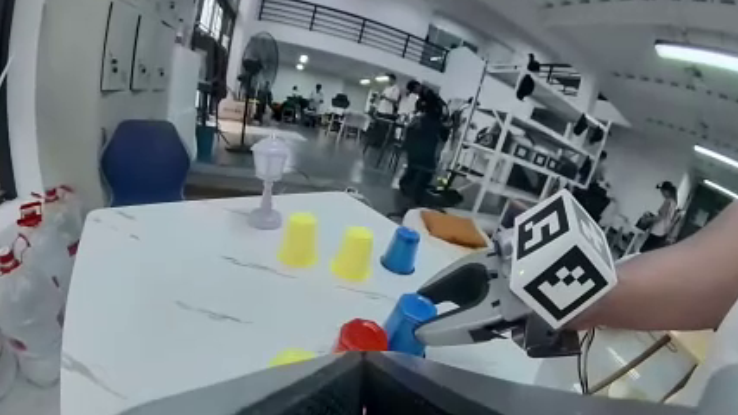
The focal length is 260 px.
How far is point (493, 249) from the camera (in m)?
0.28
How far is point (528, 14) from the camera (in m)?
2.24
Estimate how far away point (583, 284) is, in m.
0.16
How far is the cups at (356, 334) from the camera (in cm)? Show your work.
Physical size ≈ 4.6 cm
Opposite edges: (337, 335), (385, 333)
Size in pixels = √((385 − 337)² + (335 − 333)²) = 48 px
Depth = focal length × physical size / size in pixels = 260 × 4.6 / 48 = 24.9 cm
